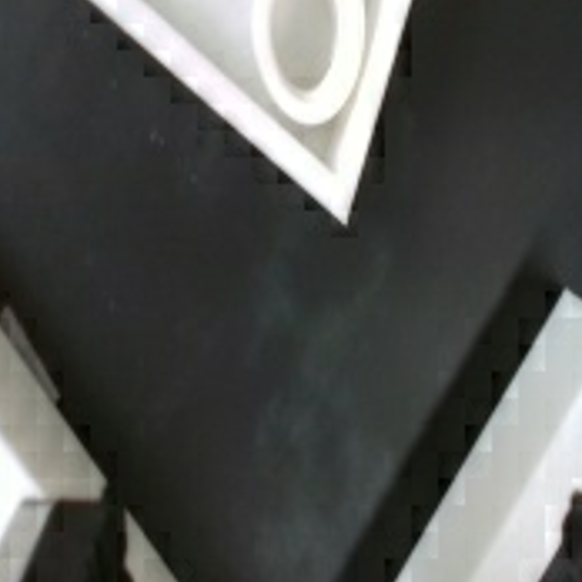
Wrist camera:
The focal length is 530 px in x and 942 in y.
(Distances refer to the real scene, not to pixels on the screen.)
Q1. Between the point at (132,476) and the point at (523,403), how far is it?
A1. 14.7 centimetres.

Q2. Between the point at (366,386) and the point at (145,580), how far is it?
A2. 8.7 centimetres.

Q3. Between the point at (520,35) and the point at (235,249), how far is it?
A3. 11.5 centimetres.

